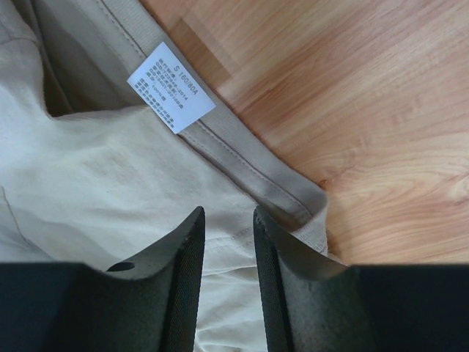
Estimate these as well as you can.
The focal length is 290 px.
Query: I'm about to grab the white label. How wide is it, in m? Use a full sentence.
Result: The white label has a width of 0.030 m.
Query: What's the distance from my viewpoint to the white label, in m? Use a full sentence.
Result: From where the picture was taken, the white label is about 0.115 m away.
